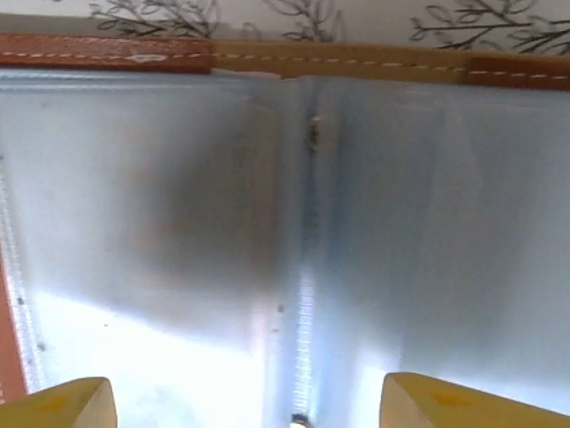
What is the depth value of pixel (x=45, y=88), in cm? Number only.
9.5

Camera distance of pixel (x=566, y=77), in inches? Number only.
3.7

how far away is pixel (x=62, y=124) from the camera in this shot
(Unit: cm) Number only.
9.8

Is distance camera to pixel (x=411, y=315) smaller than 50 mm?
no

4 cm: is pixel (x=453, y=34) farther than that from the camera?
yes

